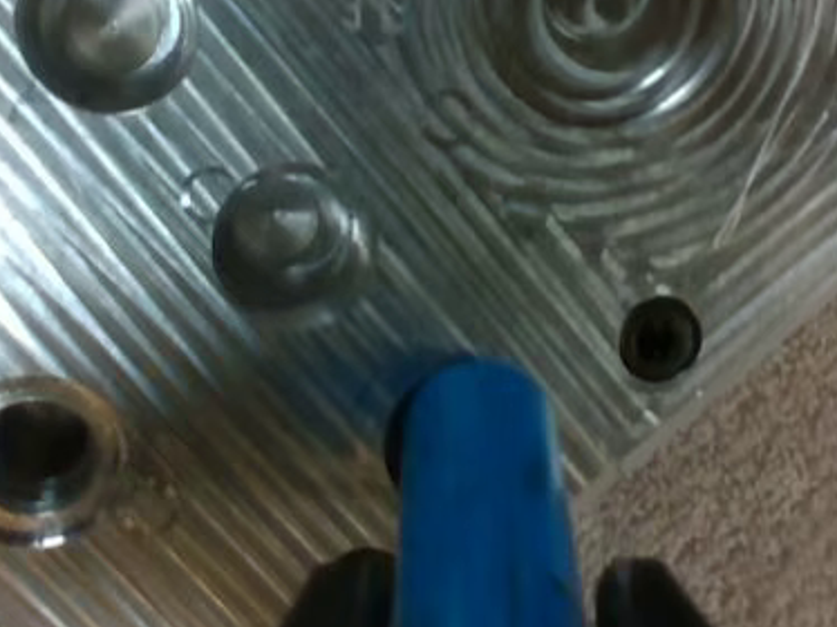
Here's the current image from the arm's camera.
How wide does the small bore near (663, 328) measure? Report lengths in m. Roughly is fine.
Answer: I'd say 0.01 m.
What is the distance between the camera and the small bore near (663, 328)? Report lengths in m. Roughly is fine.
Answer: 0.16 m, roughly.
